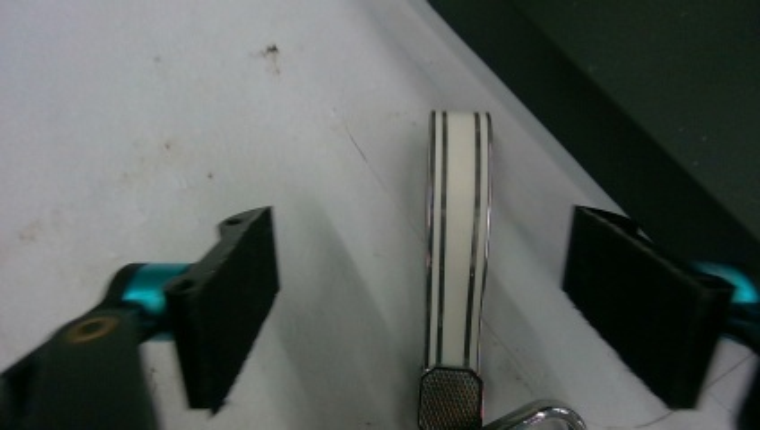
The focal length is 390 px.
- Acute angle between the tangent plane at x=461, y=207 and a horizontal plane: 7 deg
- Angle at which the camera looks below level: 74 deg
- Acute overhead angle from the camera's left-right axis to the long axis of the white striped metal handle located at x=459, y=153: 85 deg
